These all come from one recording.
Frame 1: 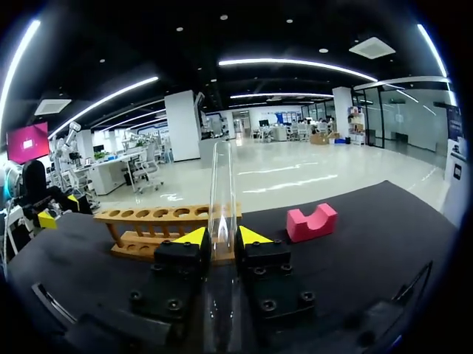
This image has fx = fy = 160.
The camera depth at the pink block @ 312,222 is 0.22 meters.
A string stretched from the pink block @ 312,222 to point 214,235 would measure 0.19 meters.
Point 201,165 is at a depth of 4.29 meters.
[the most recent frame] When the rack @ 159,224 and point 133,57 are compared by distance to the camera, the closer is the rack @ 159,224.
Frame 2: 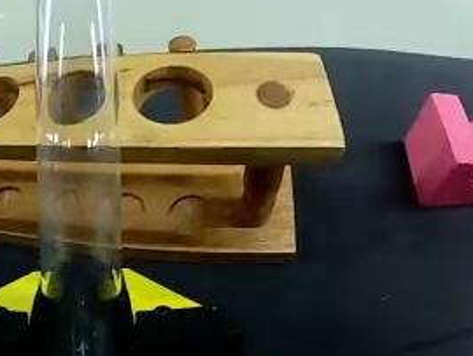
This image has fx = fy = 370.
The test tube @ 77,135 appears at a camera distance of 0.08 meters.
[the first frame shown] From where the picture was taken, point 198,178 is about 3.36 meters away.
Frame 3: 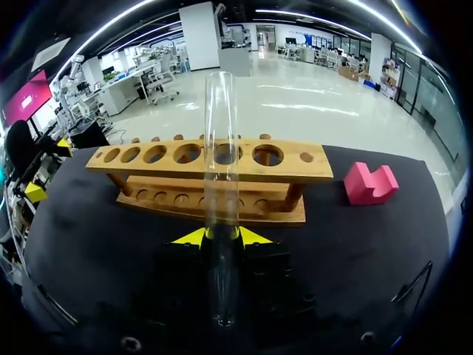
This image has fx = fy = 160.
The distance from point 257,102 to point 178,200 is 2.31 meters.
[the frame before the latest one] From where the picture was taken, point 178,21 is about 1.57 meters away.
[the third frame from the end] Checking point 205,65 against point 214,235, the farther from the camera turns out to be point 205,65.
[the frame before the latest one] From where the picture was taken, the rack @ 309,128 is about 0.09 meters away.
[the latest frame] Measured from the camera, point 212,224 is 0.09 meters away.
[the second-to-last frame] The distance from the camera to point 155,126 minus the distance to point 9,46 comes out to -1.36 meters.
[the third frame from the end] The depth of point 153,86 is 3.74 meters.
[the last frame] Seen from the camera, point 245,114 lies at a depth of 1.94 meters.
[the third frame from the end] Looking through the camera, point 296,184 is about 2.43 meters away.
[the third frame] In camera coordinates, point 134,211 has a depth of 0.18 meters.
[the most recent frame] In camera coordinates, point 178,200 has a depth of 0.17 meters.
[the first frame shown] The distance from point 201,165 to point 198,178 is 0.98 meters.
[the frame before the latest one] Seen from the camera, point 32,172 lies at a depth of 0.16 meters.
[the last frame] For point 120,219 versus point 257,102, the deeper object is point 257,102.
